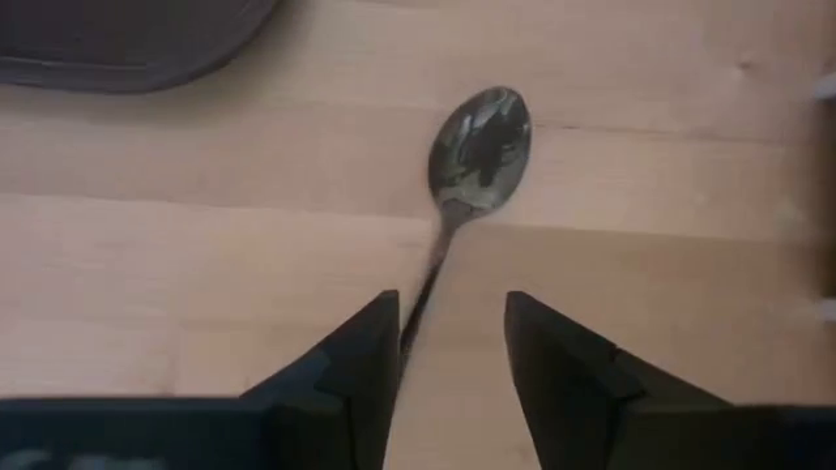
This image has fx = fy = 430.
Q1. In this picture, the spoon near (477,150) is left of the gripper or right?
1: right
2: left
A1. 1: right

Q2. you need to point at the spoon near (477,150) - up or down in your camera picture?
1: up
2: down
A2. 1: up

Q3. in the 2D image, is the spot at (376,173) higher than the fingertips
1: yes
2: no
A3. 1: yes

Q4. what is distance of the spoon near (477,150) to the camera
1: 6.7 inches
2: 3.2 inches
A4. 1: 6.7 inches

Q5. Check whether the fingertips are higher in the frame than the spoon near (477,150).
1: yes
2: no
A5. 2: no

